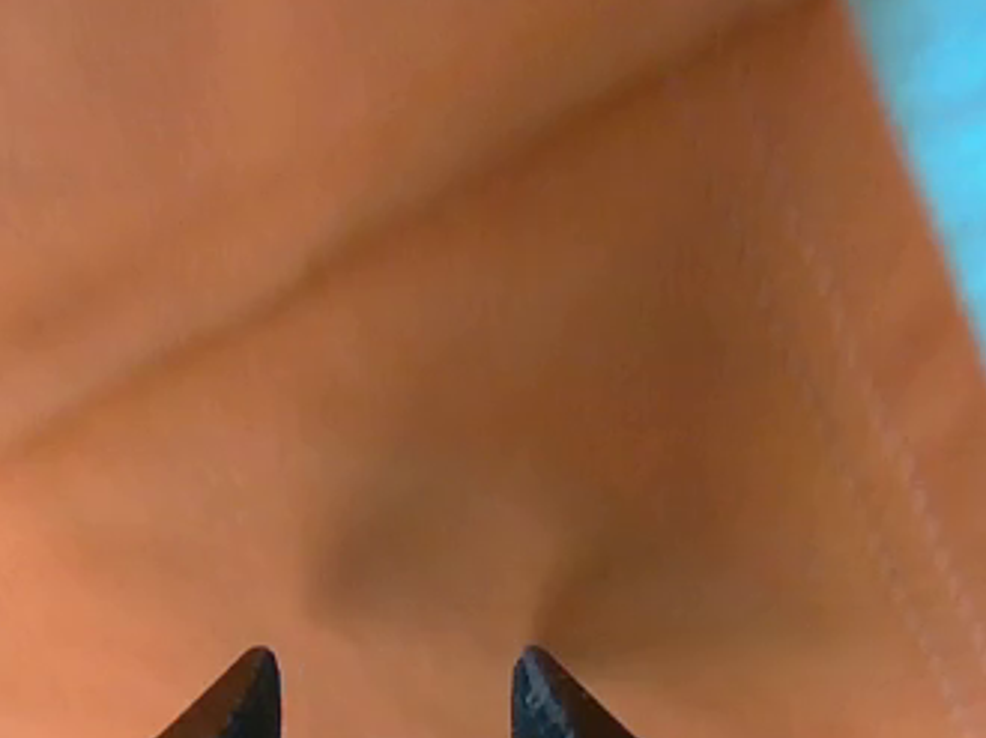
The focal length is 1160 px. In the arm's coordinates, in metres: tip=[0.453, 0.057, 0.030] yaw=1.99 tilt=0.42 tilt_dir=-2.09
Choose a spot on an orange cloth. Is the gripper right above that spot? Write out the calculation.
Orange cloth: pixel (55, 261)
Where the gripper would land: (414, 643)
Gap right in the image ≈ -0.044 m
Gap up in the image ≈ 0.050 m
Image right, in the arm's axes = (cos(yaw), sin(yaw)) = (cos(1.99), sin(1.99)) = (-0.407, 0.913)
Image up, in the arm's axes = (-sin(yaw), cos(yaw)) = (-0.913, -0.407)
Move = gap right · image right + gap up · image up = -0.044 · (-0.407, 0.913) + 0.050 · (-0.913, -0.407) = (-0.028, -0.061) m
Goal = tip + move = (0.453, 0.057) + (-0.028, -0.061) = (0.425, -0.004) m
Length of the move = √((-0.028)² + (-0.061)²) = 0.067 m
Lined up (within 0.02 m)? 0.067 ≥ 0.02, so no
